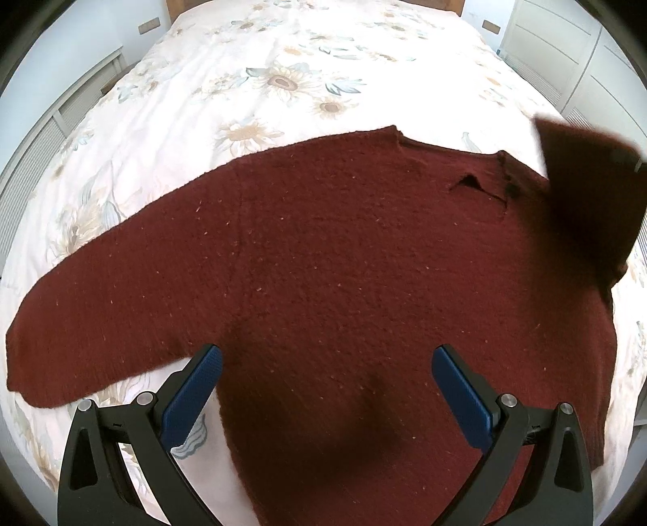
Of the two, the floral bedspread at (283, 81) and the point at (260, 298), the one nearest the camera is the point at (260, 298).
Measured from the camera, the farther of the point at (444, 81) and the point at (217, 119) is the point at (444, 81).
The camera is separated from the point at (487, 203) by 21.9 cm.
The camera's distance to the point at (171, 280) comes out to 16.8 cm.
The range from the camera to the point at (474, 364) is 15.9 cm.
